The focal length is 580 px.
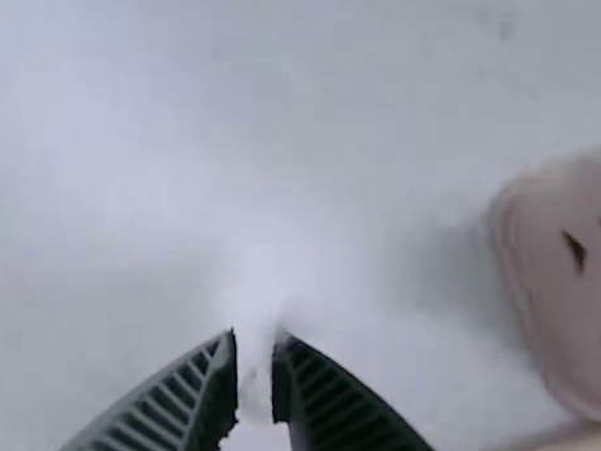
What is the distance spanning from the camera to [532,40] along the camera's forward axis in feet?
0.550

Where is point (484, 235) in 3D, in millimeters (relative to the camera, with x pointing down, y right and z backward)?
(3, 49, -159)

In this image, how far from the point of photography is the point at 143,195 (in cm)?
15.6

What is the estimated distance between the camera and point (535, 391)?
0.155 m

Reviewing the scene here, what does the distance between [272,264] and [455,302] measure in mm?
50

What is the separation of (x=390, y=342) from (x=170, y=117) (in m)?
0.085

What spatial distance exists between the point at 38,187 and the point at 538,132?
0.137 metres

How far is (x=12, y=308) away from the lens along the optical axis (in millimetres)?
150

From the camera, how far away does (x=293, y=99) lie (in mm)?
162

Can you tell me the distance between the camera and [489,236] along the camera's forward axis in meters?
0.159

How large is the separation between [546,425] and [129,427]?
11.1 cm

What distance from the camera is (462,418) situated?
15.3 centimetres

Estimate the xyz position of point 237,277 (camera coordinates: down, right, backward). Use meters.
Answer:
(0.014, -0.017, -0.154)

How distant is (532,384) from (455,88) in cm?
8.2

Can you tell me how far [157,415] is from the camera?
0.099 m

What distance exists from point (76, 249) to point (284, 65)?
0.248 ft

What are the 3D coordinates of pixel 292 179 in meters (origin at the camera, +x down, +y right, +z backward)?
(-0.012, -0.002, -0.159)

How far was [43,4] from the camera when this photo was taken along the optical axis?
0.162 meters
